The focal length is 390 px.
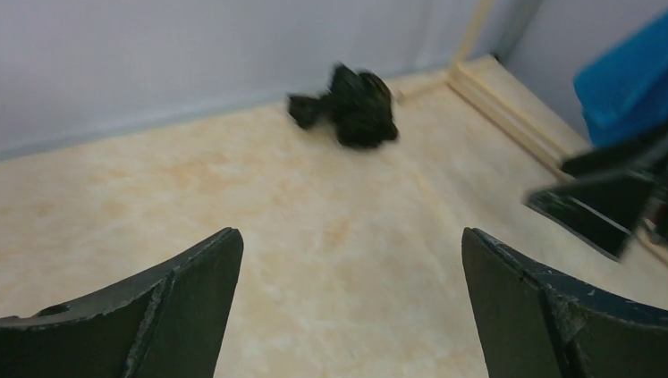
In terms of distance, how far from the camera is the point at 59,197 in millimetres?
462

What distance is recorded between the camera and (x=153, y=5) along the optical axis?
0.467 meters

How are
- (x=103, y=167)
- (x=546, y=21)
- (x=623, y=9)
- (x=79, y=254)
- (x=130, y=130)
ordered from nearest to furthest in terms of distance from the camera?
(x=79, y=254) → (x=103, y=167) → (x=130, y=130) → (x=623, y=9) → (x=546, y=21)

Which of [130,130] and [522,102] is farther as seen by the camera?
[522,102]

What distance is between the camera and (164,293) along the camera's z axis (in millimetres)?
92

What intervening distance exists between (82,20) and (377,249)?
433 mm

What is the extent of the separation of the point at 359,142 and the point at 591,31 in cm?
53.1

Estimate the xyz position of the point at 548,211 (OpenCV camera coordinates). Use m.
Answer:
(0.166, 0.017, 0.289)

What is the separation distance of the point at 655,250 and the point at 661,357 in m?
0.675

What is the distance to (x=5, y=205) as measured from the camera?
0.445 meters

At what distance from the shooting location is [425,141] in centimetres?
63.1

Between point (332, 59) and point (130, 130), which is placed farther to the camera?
point (332, 59)

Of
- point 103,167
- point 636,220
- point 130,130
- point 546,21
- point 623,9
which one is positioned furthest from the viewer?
point 546,21

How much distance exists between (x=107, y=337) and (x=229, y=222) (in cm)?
41.8

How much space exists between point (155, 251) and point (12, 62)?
0.263 m

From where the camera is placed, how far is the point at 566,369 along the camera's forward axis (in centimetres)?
7.6

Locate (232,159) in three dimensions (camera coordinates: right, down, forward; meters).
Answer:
(-0.140, -0.041, 0.540)

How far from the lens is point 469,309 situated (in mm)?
460

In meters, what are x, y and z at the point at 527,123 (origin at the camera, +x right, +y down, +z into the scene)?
(0.337, -0.114, 0.657)

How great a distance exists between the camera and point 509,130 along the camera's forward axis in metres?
0.675

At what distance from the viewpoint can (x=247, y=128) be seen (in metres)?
0.580

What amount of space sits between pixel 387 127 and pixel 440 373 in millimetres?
327
